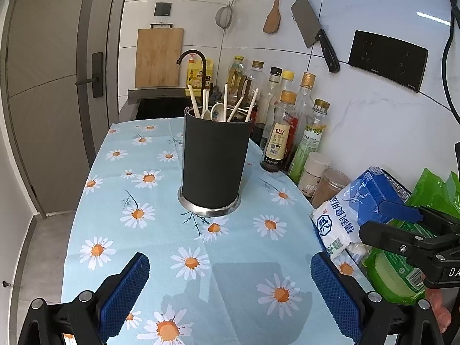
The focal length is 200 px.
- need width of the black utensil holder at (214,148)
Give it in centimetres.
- Approx. 9.7 centimetres.
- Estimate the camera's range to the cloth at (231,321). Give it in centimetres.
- Approx. 21.5 centimetres.
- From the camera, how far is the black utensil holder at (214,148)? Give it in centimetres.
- Approx. 27.9 centimetres.
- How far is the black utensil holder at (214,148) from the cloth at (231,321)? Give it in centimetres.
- Approx. 23.1 centimetres.
